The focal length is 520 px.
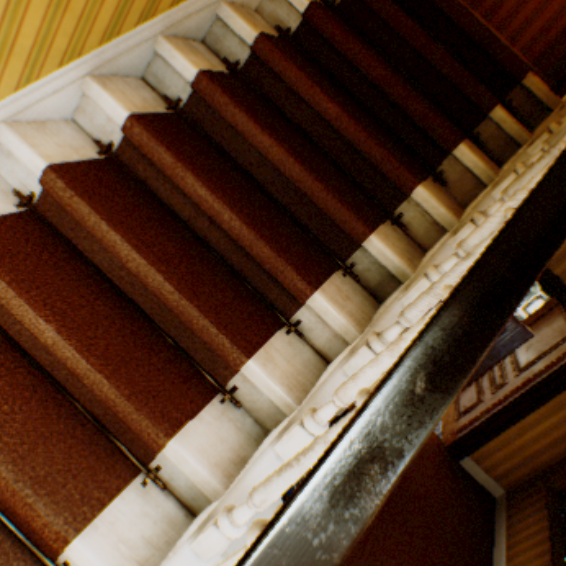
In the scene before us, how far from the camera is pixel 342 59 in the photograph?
2.86m

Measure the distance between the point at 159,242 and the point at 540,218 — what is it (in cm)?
142

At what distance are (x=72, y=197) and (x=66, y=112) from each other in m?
0.52

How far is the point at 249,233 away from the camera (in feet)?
7.19

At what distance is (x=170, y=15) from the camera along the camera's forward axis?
7.96ft

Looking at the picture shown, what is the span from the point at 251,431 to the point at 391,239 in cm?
110

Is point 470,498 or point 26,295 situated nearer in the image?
point 26,295

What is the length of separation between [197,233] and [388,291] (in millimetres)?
918

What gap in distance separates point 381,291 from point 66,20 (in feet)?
5.48

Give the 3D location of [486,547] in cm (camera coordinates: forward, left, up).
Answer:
(559, -226, -294)

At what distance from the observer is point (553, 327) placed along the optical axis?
6185 mm

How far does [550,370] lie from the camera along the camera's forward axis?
19.0 ft

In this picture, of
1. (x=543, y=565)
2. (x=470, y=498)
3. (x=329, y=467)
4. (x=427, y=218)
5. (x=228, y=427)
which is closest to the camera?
(x=329, y=467)

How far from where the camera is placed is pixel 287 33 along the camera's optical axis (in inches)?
115

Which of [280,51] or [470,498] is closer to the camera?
[280,51]

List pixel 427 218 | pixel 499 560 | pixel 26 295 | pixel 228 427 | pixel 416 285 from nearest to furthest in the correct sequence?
pixel 26 295, pixel 228 427, pixel 416 285, pixel 427 218, pixel 499 560

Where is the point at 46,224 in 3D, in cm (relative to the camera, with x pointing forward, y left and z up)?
(218, 95, 23)

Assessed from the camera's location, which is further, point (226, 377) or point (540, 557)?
point (540, 557)

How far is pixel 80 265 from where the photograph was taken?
213 centimetres

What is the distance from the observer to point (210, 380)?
2.10 m

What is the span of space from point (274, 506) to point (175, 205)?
59.2 inches

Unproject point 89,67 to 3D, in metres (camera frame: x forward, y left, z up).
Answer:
(2.26, 0.80, 0.89)

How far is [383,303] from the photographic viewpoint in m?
2.44
